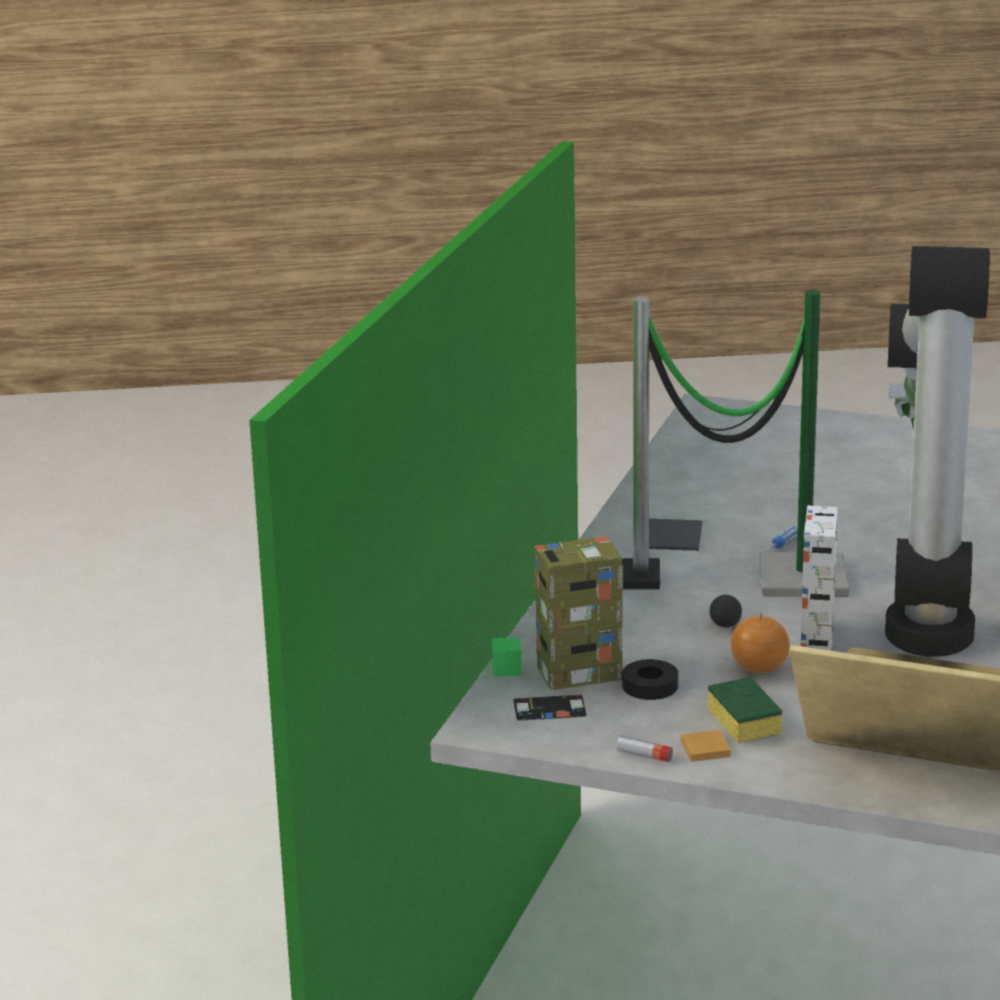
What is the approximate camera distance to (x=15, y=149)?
5.883 metres

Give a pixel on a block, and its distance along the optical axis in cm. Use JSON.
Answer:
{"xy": [506, 657], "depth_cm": 302.7}

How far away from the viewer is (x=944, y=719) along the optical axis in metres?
2.739

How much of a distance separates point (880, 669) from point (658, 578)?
60.4 cm

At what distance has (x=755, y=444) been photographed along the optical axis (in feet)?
12.067

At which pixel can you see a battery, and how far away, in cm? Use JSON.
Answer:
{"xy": [644, 748], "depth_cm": 284.3}

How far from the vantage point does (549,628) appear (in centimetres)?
296.5

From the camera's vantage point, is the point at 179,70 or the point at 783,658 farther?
the point at 179,70

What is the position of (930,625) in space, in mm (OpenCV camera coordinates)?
(546, 159, 3061)

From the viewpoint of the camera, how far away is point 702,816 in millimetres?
4275

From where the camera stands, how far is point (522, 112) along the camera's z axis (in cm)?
595.5

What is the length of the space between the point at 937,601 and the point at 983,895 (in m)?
1.155

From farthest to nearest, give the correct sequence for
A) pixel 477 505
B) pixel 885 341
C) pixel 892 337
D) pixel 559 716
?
pixel 885 341 > pixel 477 505 > pixel 892 337 > pixel 559 716

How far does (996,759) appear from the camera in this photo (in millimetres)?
2785

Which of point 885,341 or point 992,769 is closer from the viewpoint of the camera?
point 992,769

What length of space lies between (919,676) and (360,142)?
3.546 m

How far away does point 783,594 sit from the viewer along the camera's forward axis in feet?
10.548

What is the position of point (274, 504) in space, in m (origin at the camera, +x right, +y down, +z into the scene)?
(-0.265, 0.005, 2.834)

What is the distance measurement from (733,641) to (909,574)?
0.781ft
